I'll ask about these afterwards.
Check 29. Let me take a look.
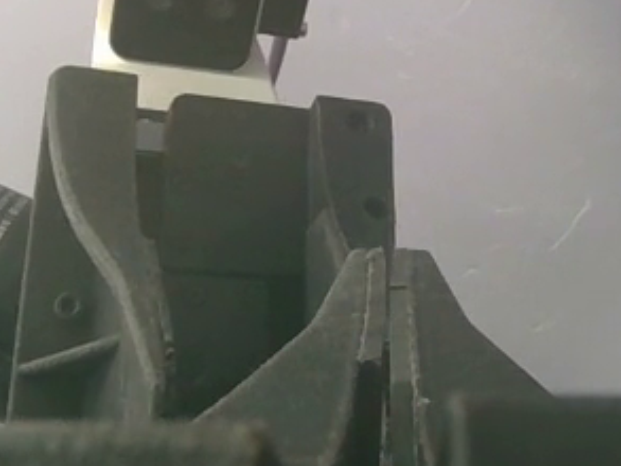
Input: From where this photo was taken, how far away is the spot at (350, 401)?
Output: The depth is 8.6 cm.
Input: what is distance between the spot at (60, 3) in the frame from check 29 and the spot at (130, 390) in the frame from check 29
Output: Roughly 61.2 cm in a straight line.
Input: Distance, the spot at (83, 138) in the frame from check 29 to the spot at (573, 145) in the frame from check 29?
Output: Around 64.6 cm, point to point.
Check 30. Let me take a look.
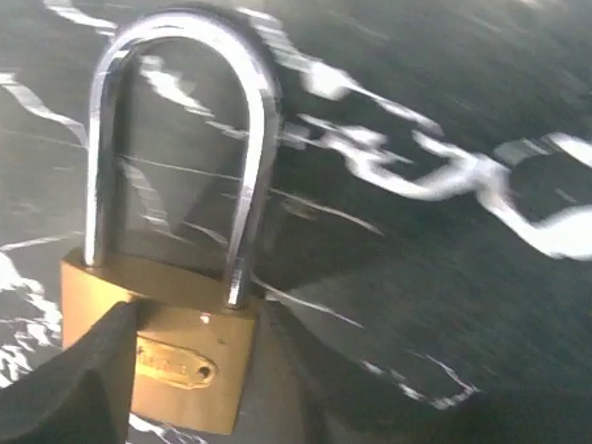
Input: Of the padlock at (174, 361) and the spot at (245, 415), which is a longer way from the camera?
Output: Looks like the spot at (245, 415).
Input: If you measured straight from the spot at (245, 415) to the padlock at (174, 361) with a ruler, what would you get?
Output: ~4.1 cm
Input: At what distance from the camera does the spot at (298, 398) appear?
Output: 8.7 cm or so.
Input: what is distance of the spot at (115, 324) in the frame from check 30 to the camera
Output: About 11.9 cm.
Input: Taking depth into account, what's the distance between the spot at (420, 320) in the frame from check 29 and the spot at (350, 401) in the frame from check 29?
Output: About 2.6 cm.
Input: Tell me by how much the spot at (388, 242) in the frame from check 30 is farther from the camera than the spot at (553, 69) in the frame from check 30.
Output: Around 2.1 cm, I think.
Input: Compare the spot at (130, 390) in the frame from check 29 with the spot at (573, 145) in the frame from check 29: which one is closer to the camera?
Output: The spot at (130, 390) in the frame from check 29 is closer.
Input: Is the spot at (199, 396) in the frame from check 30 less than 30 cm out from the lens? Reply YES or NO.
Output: YES
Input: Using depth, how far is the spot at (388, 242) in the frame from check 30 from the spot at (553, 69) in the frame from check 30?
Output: Estimated: 5.2 cm.
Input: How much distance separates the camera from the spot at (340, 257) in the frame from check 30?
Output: I'd say 15.1 cm.
